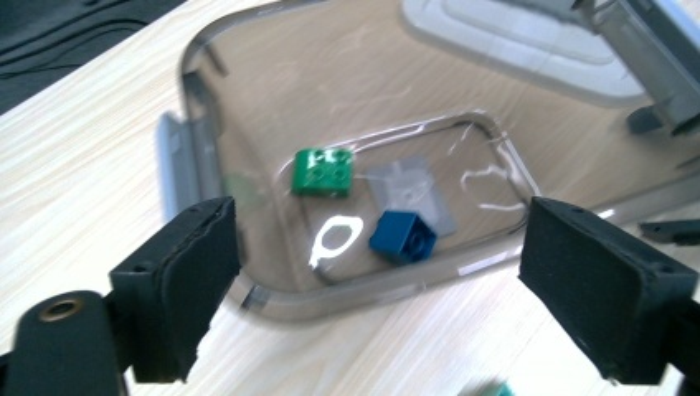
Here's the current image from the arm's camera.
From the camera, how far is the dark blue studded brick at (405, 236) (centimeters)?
24 cm
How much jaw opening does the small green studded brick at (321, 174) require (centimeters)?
5 cm
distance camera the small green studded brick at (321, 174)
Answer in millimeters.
271 mm
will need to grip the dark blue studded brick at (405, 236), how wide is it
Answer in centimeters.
4 cm
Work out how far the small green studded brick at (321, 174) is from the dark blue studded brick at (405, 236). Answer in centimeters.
8 cm
